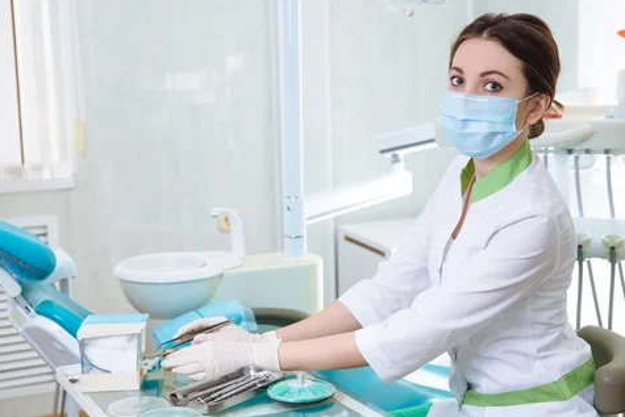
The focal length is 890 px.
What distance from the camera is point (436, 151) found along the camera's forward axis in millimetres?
3771

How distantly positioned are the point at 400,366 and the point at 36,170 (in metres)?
2.00

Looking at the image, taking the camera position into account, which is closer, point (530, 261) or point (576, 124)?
point (530, 261)

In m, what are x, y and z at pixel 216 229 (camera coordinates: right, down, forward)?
(-0.37, 0.08, 3.40)

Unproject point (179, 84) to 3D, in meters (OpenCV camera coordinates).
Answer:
(-0.49, -0.46, 3.27)

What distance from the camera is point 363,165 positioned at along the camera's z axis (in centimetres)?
359

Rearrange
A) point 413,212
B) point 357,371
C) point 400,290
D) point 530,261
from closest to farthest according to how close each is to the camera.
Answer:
point 530,261, point 400,290, point 357,371, point 413,212

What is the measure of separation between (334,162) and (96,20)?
1.07 meters

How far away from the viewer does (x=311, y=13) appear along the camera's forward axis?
341 cm

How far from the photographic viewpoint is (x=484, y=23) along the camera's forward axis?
5.17 feet

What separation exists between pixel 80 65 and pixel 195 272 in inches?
41.7

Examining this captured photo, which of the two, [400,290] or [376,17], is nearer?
[400,290]

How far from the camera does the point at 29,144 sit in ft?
10.2

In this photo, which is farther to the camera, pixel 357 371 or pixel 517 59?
pixel 357 371

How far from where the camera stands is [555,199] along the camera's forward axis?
5.02ft

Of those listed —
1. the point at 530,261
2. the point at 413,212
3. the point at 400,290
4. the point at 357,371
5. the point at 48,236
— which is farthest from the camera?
the point at 413,212

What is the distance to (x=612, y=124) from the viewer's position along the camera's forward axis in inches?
85.9

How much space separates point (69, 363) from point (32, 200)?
1397 millimetres

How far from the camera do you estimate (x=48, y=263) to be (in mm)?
1756

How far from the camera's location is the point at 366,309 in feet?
5.88

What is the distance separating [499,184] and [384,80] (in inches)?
81.2

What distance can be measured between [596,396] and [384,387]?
0.72m

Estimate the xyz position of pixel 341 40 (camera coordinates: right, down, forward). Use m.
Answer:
(0.11, -0.66, 3.49)
